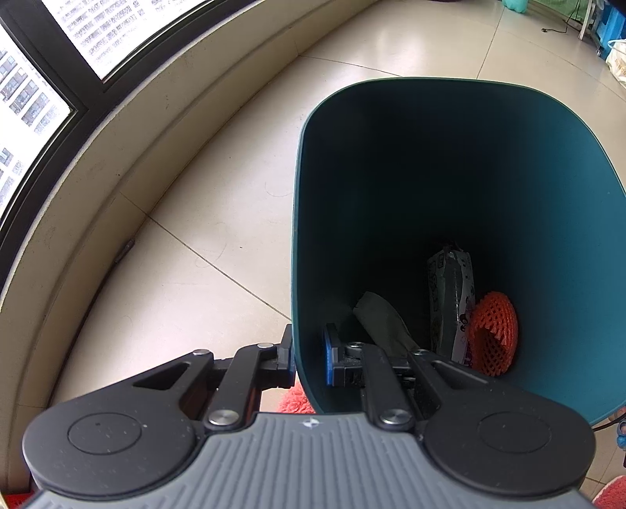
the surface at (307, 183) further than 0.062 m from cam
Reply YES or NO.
YES
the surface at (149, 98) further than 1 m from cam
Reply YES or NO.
NO
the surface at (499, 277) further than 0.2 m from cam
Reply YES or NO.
YES
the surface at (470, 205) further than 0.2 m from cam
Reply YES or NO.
YES
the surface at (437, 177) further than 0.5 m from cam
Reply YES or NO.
NO
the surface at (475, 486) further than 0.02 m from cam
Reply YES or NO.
YES
